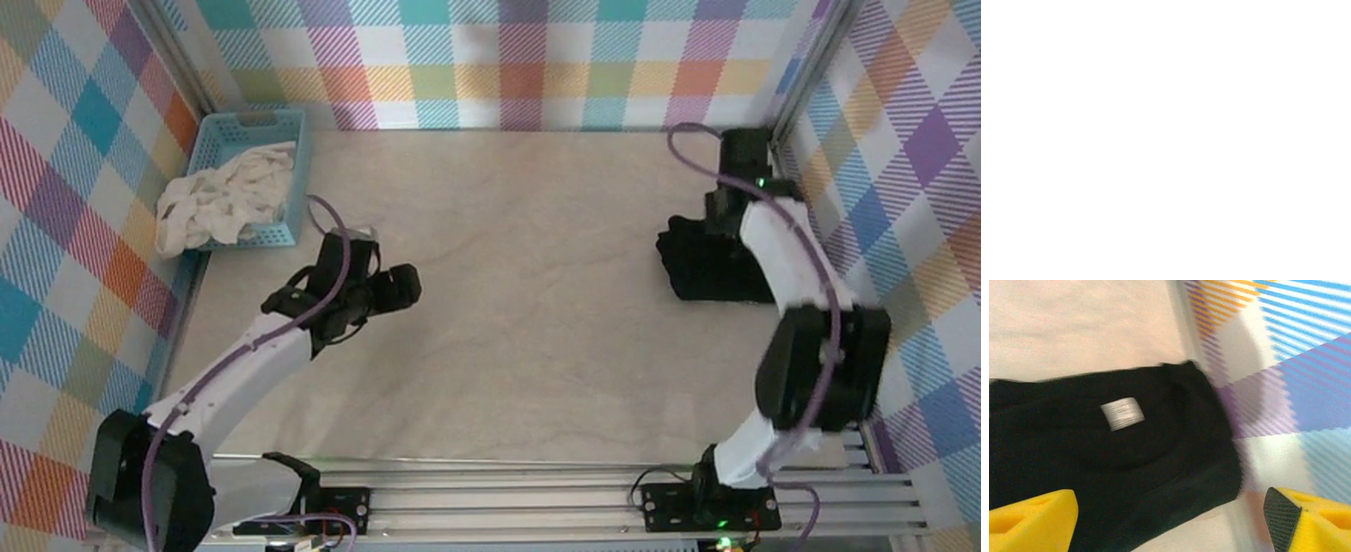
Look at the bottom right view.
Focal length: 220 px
Tell me the sideways distance I'd have to cover to line up with the small pale label @ <1123, 414>. I need it in mm.
left by 48 mm

how far forward must the claw go to be level with the small pale label @ <1123, 414>
I need it in mm.
approximately 143 mm

